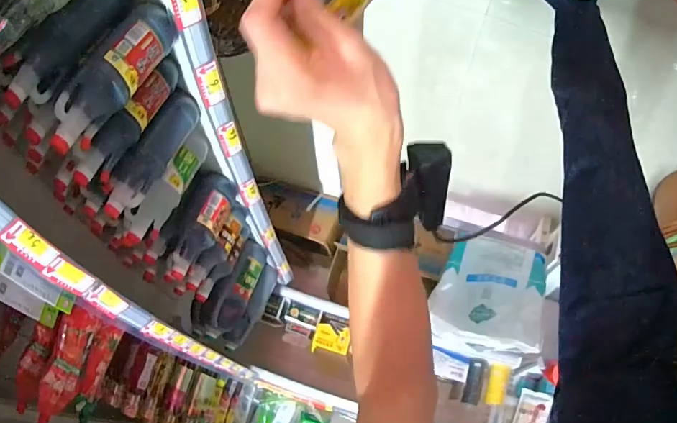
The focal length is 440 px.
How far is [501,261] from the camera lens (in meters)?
1.337

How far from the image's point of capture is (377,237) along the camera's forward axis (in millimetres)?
306

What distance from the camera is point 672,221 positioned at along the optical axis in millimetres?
1018

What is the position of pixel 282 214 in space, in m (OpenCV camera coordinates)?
(-0.216, 0.011, 1.670)

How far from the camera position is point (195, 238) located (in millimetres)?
884

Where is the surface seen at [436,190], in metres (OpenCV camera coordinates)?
(0.077, -0.016, 0.342)

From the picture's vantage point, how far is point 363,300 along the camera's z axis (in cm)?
33.6

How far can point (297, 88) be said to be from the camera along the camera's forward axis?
228 millimetres

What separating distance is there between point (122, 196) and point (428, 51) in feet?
3.165

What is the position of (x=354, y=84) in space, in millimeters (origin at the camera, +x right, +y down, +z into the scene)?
(7, -72, 246)

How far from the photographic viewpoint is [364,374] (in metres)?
0.348

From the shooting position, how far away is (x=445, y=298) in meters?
1.361

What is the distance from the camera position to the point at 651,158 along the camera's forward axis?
102.9cm
